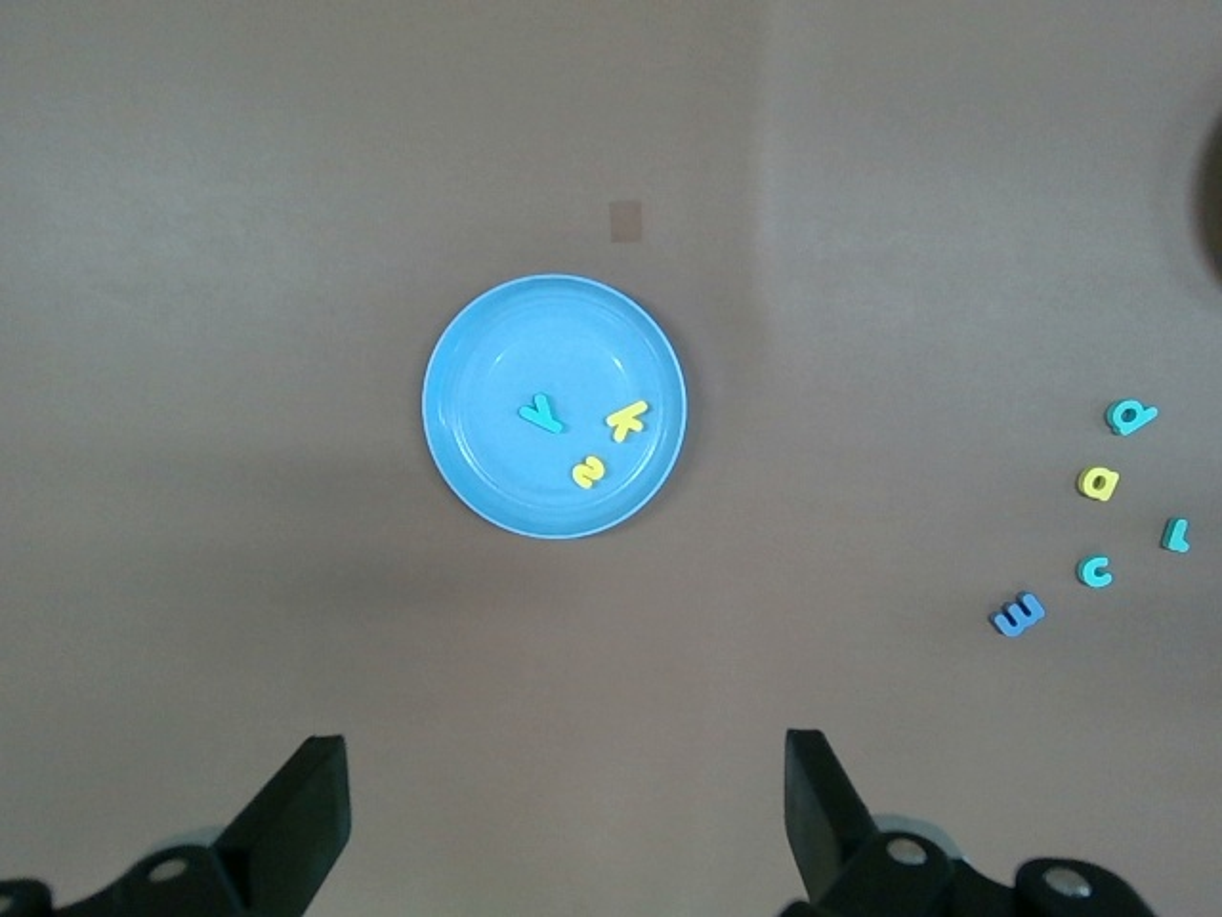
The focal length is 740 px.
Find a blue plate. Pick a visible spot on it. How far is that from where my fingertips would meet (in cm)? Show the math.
Where the fingertips would meet: pixel (570, 746), depth ≈ 16.4 cm
Blue plate: pixel (541, 430), depth ≈ 57.4 cm
Ahead = object depth - fingertip depth = 57.4 - 16.4 = 41.0 cm
Right of the fingertips ≈ -4.8 cm
Down from the fingertips ≈ -9.0 cm
Total distance = √(ahead² + right² + down²) = √(41.0² + (-4.8)² + (-9.0)²) = 42.2 cm
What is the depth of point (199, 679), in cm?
61.8
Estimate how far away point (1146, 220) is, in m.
0.549
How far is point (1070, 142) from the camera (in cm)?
54.0
